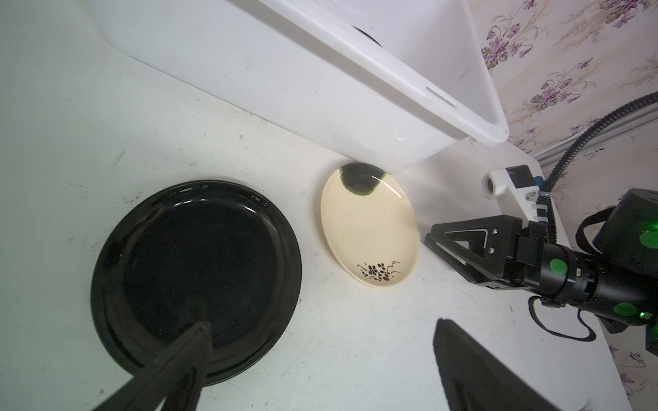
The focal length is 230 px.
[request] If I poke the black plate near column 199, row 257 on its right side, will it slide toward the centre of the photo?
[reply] no
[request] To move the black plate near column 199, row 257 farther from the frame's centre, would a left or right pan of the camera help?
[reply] right
